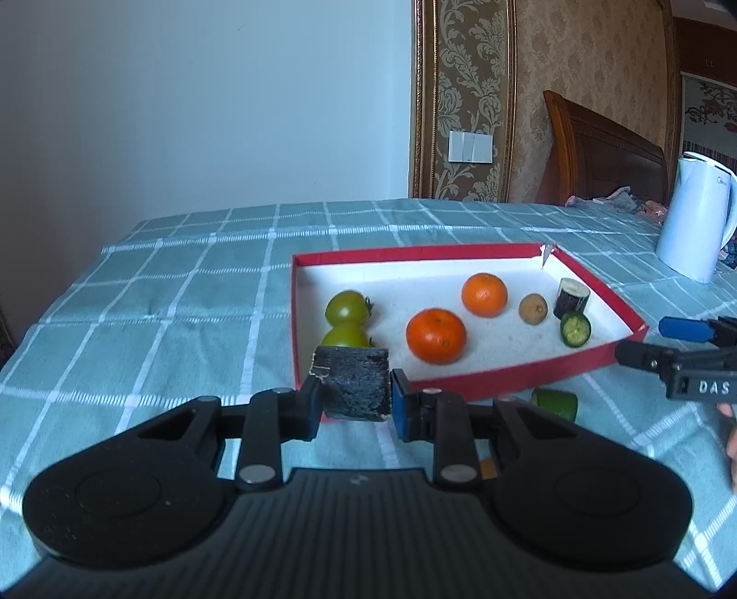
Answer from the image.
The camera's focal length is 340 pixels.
The depth offset of point column 605, row 134 relative to point column 504, row 427 is 1.08 m.
The estimated distance from point column 66, row 316 to the dark sugarcane chunk @ column 352, row 384 is 0.37 m.
The dark sugarcane chunk @ column 352, row 384 has a depth from the camera of 0.14 m.
Point column 66, row 316 lies at roughly 0.29 m from the camera.
Of point column 293, row 448 and point column 376, row 189, the camera is closer to point column 293, row 448.
Looking through the camera, point column 78, row 347 is about 0.25 m away.
Point column 71, row 357 sits 0.24 m from the camera.
